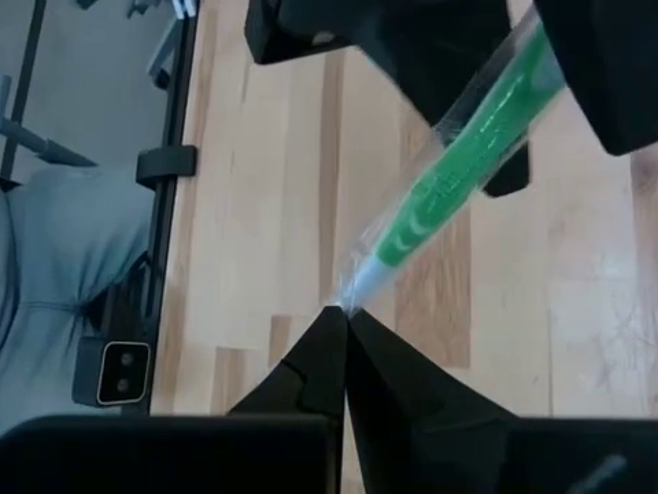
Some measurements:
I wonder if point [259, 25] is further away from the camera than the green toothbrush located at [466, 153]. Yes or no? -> Yes
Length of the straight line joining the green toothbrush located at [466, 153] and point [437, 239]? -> Approx. 198 millimeters
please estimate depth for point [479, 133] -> Approx. 100 millimeters
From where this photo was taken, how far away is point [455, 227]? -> Approx. 291 millimeters
